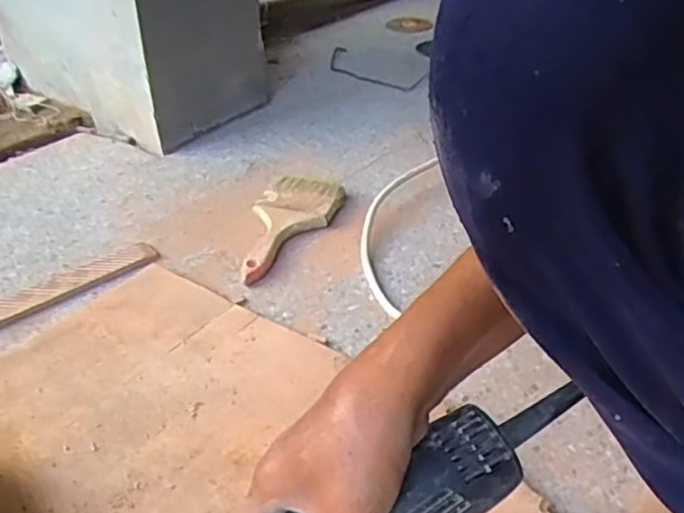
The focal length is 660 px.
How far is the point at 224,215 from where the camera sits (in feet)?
2.75

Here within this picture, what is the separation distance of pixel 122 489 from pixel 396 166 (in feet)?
1.95

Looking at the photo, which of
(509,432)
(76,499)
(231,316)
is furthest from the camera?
(231,316)

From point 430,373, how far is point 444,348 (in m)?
0.02

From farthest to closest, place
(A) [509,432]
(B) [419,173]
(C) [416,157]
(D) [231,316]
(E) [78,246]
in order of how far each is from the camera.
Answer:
(C) [416,157]
(B) [419,173]
(E) [78,246]
(D) [231,316]
(A) [509,432]

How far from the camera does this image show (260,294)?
70.5cm

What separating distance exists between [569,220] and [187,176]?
77.6 cm

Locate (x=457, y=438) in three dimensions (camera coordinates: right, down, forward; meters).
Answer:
(0.062, 0.099, 0.352)

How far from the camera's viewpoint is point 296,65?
1242 millimetres

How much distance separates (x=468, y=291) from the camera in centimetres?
35.2

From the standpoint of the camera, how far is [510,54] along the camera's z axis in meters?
0.18

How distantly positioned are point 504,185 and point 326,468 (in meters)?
0.18

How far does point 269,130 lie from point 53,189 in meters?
0.32

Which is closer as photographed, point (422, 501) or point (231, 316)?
point (422, 501)

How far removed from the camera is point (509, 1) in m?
0.18

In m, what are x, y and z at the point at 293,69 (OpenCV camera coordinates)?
(-0.089, -0.341, 1.222)

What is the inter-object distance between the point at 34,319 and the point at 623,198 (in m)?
0.64

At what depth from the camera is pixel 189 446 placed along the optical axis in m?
0.54

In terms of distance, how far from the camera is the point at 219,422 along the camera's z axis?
55.6cm

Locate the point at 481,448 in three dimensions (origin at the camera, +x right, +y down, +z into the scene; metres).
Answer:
(0.074, 0.103, 0.346)

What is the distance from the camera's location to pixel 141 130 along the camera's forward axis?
3.161 feet

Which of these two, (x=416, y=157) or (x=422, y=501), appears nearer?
(x=422, y=501)

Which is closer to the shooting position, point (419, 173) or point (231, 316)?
point (231, 316)
